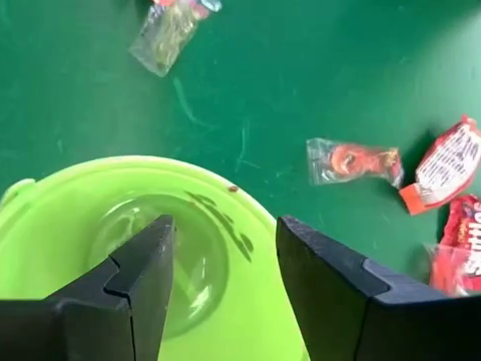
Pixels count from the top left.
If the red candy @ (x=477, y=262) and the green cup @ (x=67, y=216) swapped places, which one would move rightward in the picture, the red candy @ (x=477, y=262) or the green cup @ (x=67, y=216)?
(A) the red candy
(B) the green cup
B
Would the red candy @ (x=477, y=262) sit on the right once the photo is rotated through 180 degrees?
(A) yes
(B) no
B
